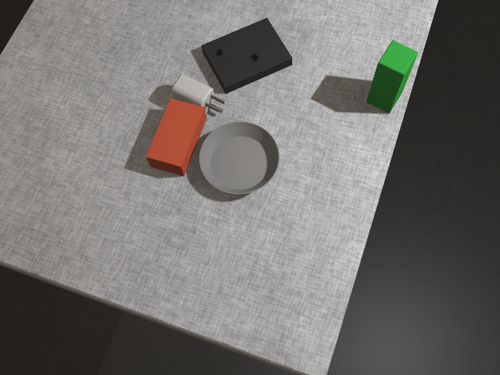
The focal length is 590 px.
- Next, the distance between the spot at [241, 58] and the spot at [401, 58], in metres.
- 0.20 meters
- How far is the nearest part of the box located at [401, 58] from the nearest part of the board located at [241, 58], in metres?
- 0.11 meters
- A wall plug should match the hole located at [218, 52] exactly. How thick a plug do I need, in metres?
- 0.01 meters
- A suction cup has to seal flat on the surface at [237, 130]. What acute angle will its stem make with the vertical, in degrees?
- 53°
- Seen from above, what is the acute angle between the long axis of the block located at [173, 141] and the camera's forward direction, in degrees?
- 21°
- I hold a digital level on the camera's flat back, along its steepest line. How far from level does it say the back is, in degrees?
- 22°
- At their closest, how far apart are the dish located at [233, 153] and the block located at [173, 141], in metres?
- 0.01 meters
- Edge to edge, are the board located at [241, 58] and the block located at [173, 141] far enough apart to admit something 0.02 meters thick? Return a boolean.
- true
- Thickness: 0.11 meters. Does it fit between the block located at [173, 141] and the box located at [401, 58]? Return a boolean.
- true
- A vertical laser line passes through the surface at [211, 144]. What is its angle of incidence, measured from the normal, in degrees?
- 54°
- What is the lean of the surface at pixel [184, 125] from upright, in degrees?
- 90°
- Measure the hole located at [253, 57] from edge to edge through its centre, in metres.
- 0.01 meters
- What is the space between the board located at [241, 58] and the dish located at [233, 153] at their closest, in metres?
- 0.05 meters
